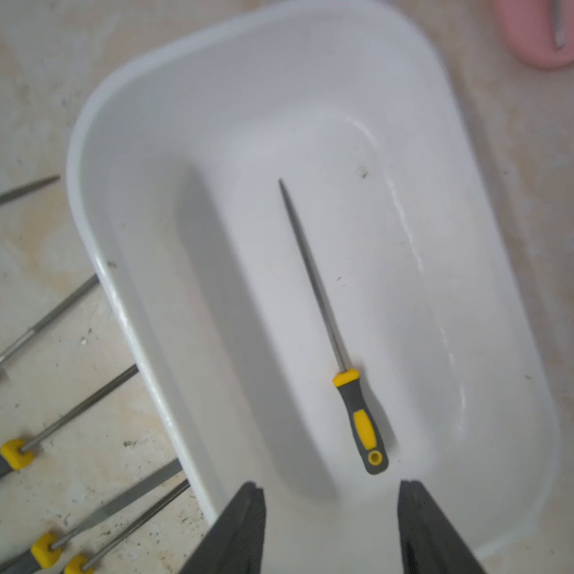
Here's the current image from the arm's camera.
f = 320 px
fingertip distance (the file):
11.7cm
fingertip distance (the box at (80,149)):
15.3cm
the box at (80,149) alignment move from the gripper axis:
left by 10.4cm / up by 8.0cm
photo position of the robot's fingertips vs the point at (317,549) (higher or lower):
higher
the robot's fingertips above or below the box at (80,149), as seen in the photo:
below
